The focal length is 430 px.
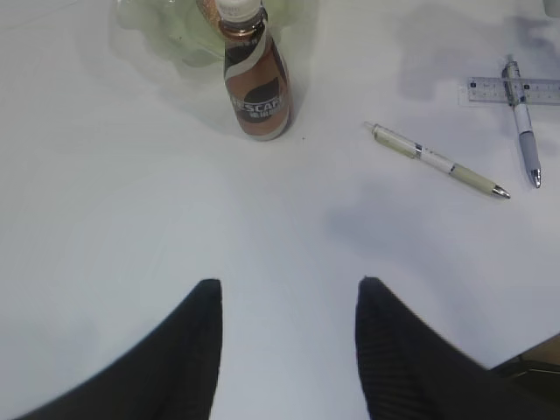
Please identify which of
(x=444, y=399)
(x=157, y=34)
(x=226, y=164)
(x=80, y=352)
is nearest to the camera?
(x=444, y=399)

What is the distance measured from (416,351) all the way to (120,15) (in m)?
0.481

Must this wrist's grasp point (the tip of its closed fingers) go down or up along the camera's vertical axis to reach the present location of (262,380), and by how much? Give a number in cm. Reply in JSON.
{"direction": "down", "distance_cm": 11.8}

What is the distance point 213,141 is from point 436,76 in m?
0.241

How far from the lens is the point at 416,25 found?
0.479 meters

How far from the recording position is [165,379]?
0.072m

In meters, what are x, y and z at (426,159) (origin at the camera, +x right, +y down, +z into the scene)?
(0.137, -0.035, 0.407)

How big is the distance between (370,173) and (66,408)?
0.374 m

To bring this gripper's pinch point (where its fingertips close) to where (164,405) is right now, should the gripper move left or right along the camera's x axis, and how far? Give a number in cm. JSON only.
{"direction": "left", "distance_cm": 2.0}

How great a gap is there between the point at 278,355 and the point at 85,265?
0.201 meters

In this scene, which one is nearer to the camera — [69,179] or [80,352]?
[80,352]

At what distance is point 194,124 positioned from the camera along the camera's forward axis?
45.9 cm

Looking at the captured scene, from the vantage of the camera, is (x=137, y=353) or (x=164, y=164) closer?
(x=137, y=353)

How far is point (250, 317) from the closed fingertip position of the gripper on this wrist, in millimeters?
265

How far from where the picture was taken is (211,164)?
0.437 meters

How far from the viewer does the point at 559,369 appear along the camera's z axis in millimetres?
361

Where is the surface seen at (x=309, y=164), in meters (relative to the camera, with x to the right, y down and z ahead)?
(0.028, -0.031, 0.425)

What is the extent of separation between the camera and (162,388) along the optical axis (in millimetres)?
69

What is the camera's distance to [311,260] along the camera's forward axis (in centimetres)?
38.8

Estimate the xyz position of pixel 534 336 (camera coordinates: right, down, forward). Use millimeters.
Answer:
(201, 111, 344)

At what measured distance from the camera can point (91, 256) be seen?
1.353 feet

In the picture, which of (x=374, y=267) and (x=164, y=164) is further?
(x=164, y=164)

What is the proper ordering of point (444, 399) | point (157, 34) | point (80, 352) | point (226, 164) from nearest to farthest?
point (444, 399) → point (80, 352) → point (226, 164) → point (157, 34)

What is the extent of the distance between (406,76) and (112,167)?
0.321 meters

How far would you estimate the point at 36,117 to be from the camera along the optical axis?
1.590ft

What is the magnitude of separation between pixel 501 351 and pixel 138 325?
0.991ft

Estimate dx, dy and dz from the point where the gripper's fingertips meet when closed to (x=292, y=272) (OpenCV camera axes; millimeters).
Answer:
(8, 36, 264)
